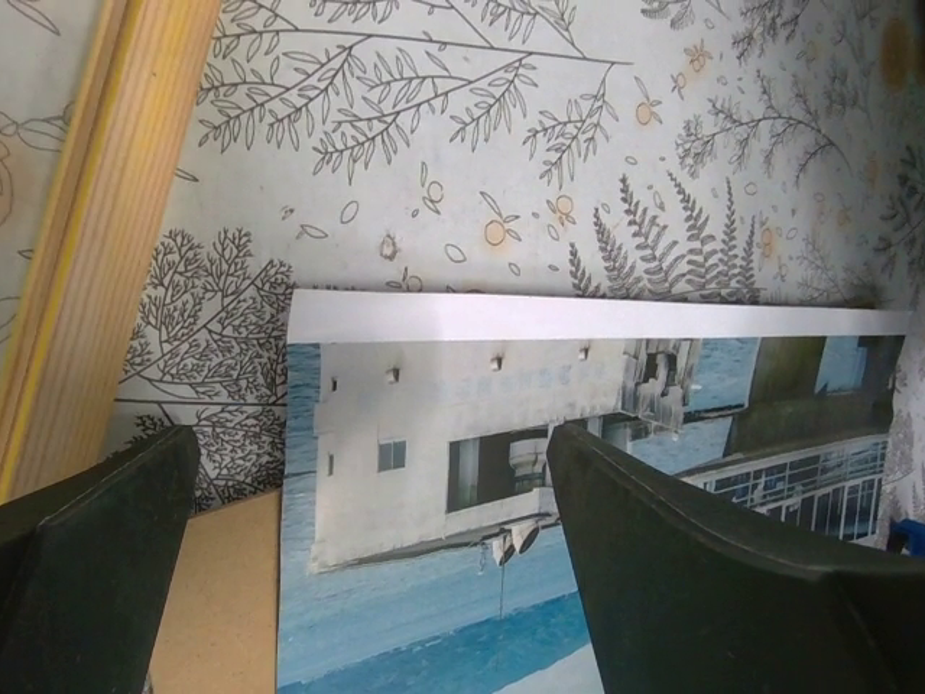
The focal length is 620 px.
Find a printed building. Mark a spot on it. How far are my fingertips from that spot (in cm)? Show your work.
Where the fingertips would meet: at (375, 432), depth ~ 14.9 cm
Printed building: at (438, 415), depth ~ 18.6 cm
Forward = object depth - fingertip depth = 18.6 - 14.9 = 3.7 cm
Right of the fingertips ~ 1.8 cm
Down from the fingertips ~ 0.0 cm
Distance = sqrt(forward**2 + right**2 + down**2) = sqrt(3.7**2 + 1.8**2 + 0.0**2) = 4.1 cm
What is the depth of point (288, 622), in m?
0.167
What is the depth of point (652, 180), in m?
0.240
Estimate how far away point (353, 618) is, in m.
0.178
